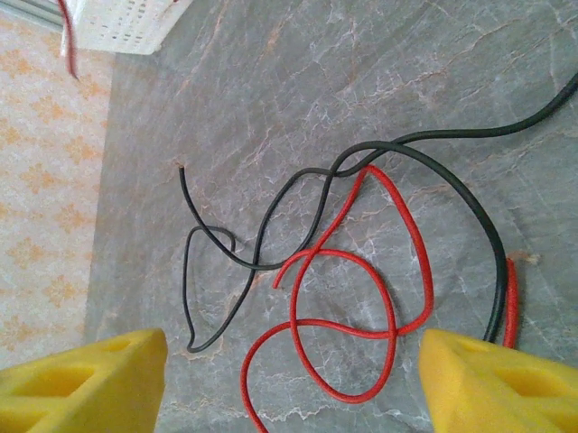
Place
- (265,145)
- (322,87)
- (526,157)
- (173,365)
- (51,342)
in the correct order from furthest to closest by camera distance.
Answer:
(51,342), (173,365), (265,145), (322,87), (526,157)

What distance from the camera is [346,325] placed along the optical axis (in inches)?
7.02

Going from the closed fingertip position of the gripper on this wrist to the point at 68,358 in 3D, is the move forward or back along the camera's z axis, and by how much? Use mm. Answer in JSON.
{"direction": "back", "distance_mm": 21}

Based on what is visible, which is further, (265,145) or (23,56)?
(23,56)

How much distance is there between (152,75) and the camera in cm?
49.5

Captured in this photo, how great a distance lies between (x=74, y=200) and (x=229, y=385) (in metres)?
0.621

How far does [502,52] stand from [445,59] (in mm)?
24

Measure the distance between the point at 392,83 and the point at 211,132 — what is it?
0.636 feet

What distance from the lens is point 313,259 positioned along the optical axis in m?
0.202

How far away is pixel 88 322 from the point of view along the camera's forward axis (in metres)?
0.602

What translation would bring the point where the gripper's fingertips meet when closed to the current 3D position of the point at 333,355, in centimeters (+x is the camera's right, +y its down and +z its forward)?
(2.1, 3.8, 8.9)

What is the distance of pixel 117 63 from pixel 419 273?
0.737 m

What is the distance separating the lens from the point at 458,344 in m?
0.080

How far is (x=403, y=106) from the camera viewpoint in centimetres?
16.8

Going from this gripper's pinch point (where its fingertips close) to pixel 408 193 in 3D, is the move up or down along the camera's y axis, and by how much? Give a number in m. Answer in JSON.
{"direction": "up", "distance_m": 0.044}

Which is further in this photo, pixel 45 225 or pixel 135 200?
pixel 45 225

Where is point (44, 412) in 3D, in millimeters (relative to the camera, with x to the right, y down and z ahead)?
(-40, 32, 57)

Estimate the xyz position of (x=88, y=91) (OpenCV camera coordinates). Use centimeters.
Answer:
(-43.5, -26.0, 74.5)

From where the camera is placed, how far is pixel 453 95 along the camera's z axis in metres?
0.150

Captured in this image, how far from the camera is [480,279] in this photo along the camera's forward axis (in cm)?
13.3

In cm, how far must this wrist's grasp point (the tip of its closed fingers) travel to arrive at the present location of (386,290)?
7.8

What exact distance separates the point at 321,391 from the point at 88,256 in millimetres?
679

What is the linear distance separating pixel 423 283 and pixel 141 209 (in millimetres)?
403

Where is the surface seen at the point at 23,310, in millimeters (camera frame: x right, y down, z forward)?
(-488, 177, 634)

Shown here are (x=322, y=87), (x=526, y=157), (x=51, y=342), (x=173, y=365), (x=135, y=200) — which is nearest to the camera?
(x=526, y=157)

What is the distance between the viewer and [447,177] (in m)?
0.129

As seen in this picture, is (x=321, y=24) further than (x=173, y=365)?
No
